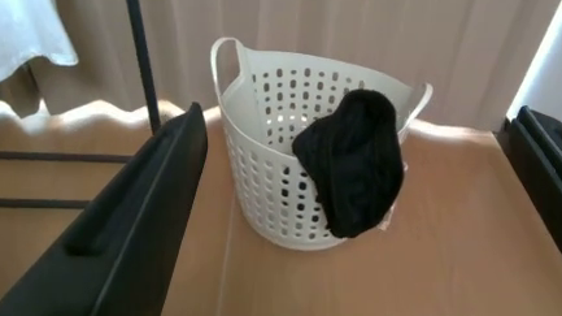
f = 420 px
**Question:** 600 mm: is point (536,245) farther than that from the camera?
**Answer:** Yes

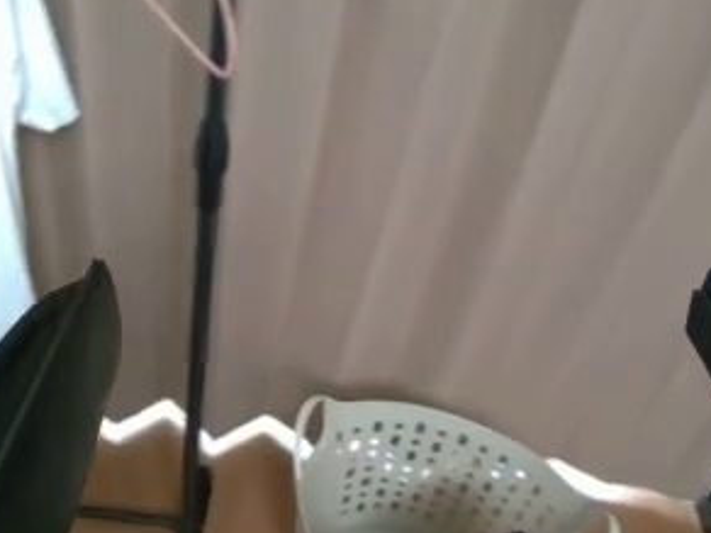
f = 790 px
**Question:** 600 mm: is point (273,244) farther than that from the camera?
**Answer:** Yes

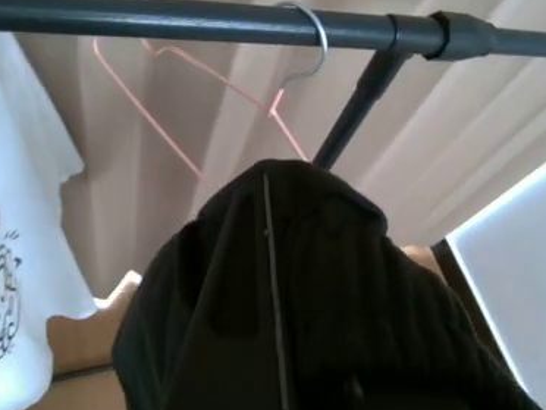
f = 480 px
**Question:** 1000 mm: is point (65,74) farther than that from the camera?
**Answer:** No

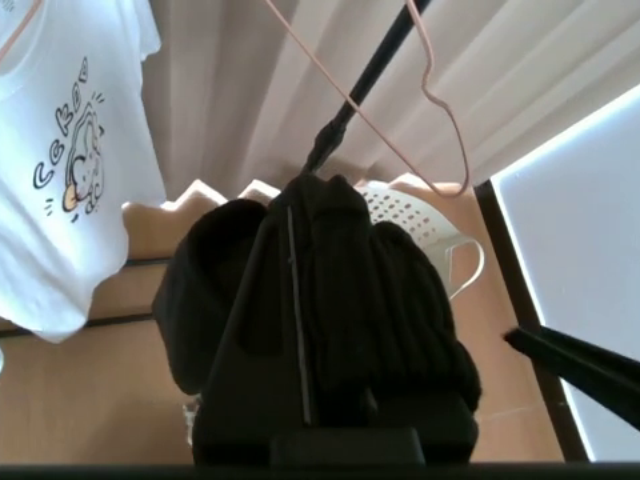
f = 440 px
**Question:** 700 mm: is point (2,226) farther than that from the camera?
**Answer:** No

